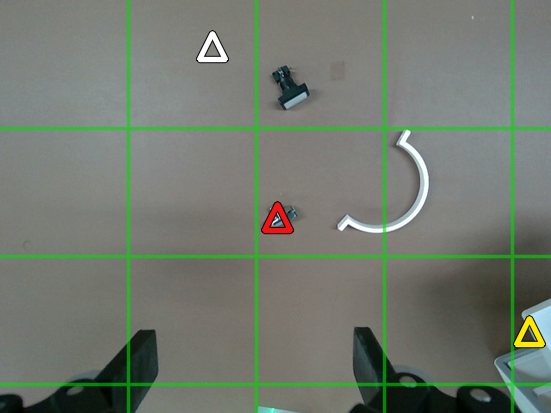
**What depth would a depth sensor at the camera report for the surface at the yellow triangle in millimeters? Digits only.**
568

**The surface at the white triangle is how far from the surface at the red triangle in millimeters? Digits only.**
309

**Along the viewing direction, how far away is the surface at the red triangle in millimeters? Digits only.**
575

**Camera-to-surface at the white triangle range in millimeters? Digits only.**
558

